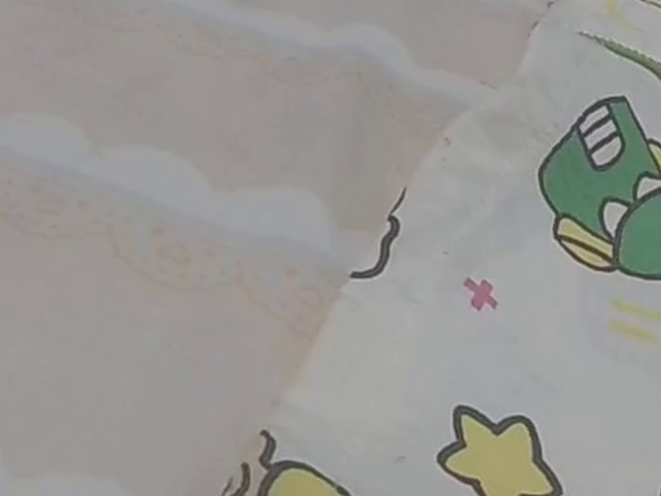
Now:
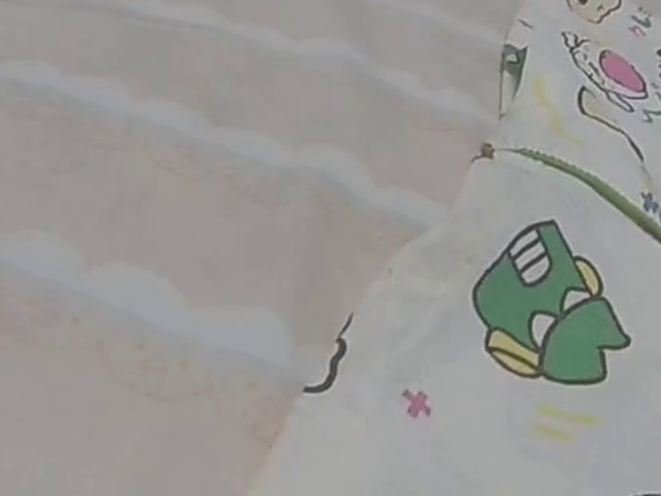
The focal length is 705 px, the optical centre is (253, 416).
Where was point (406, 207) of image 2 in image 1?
[454, 90]
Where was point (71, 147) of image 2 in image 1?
[76, 30]
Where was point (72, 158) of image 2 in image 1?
[78, 41]
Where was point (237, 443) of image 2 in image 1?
[273, 338]
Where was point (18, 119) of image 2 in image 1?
[17, 4]
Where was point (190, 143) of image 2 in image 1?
[209, 23]
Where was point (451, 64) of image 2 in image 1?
out of view
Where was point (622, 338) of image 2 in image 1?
out of view
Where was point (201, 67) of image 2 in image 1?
out of view
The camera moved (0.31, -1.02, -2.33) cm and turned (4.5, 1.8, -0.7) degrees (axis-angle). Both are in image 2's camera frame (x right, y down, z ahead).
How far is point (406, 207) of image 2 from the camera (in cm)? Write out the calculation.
Same point in image 1: (454, 90)
Lens distortion: too large to triangulate
Estimated depth ≈ 21.2 cm
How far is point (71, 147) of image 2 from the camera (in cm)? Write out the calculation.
Same point in image 1: (76, 30)
Lens distortion: too large to triangulate
Estimated depth ≈ 20.7 cm
